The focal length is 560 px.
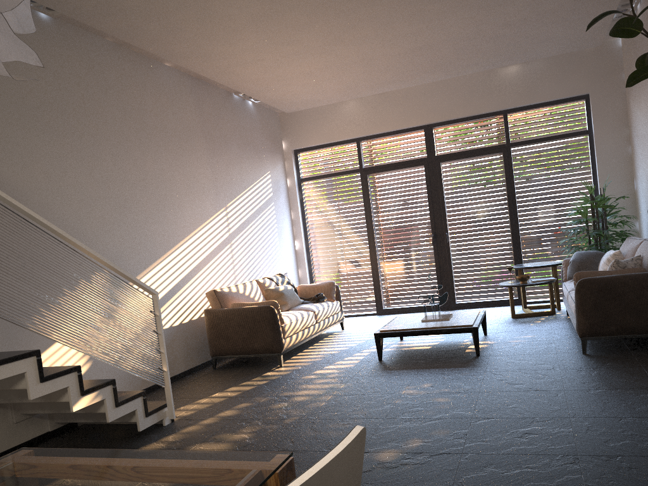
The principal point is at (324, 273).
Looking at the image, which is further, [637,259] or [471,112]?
[471,112]

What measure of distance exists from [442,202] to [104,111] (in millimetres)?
5171

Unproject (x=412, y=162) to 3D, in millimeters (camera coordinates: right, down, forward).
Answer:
(1400, -1756, 8821)

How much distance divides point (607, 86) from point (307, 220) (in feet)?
16.0

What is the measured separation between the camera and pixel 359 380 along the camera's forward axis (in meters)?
5.09

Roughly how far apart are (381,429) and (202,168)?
14.6 feet

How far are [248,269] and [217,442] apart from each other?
13.7 feet

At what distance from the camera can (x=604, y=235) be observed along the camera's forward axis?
7.00m

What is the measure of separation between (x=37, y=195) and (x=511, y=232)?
21.1 feet

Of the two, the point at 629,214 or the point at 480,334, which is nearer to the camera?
the point at 480,334

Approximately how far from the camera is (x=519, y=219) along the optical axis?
27.6ft

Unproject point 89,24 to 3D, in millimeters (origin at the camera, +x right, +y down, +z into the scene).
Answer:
(-2051, -2177, 4902)

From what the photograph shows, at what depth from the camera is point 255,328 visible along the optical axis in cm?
611

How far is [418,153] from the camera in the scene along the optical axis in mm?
8840

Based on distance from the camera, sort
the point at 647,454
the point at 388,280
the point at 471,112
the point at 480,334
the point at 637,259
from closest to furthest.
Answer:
the point at 647,454 < the point at 637,259 < the point at 480,334 < the point at 471,112 < the point at 388,280

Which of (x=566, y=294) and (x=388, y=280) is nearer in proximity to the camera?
(x=566, y=294)

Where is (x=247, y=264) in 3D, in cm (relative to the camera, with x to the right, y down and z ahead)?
(-108, -13, 784)

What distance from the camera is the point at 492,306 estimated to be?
860 cm

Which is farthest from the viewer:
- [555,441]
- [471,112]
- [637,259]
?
[471,112]

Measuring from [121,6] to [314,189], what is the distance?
516cm

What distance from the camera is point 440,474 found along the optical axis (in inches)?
116

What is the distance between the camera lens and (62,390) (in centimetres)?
366

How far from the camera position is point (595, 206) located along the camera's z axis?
726 centimetres
